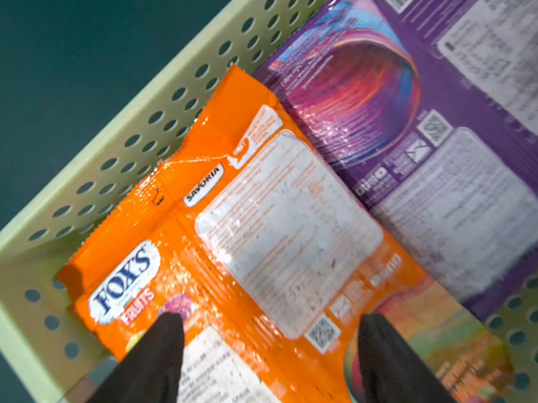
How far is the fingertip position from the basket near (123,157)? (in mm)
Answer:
94 millimetres.
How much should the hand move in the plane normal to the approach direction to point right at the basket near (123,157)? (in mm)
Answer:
66 millimetres to the left and 27 millimetres up.
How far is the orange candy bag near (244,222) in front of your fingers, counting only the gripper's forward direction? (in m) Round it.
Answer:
0.05 metres.
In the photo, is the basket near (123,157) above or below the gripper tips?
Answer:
Above.
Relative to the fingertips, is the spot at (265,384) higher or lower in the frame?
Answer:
Lower.
